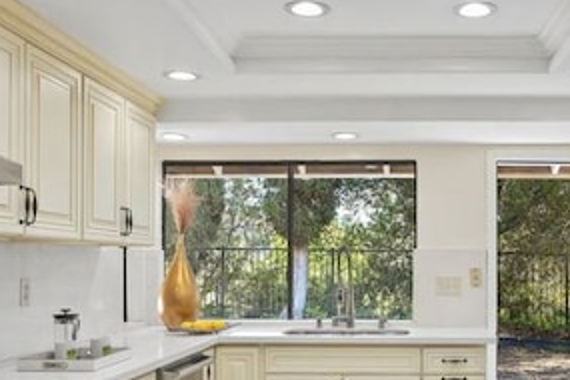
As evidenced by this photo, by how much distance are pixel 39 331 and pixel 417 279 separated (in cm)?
252

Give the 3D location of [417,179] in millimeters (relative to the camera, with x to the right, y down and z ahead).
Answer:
(893, -65, 4939)

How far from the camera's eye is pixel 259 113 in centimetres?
426

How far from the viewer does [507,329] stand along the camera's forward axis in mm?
7816

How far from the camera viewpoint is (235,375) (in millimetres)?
4114

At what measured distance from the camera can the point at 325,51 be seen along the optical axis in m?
3.59

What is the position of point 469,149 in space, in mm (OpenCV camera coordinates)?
(1234, -264, 4919)

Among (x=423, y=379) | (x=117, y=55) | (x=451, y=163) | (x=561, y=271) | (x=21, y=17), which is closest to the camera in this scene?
(x=21, y=17)

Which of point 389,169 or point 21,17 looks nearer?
point 21,17

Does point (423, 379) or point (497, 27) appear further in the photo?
point (423, 379)

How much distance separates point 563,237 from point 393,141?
3.74 m

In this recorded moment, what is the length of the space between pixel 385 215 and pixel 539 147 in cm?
111

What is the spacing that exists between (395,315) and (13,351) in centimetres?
267

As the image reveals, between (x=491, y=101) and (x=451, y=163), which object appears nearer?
(x=491, y=101)

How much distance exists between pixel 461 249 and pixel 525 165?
751mm

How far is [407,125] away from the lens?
168 inches

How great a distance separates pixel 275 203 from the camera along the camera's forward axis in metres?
5.09

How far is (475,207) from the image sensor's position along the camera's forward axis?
4.87 metres

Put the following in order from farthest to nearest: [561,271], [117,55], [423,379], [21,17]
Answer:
[561,271] → [423,379] → [117,55] → [21,17]

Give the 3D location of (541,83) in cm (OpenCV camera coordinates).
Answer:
(130, -53, 377)

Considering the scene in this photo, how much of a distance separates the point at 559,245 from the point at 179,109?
4985mm

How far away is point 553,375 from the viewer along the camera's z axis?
732 centimetres

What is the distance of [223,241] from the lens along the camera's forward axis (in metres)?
5.09
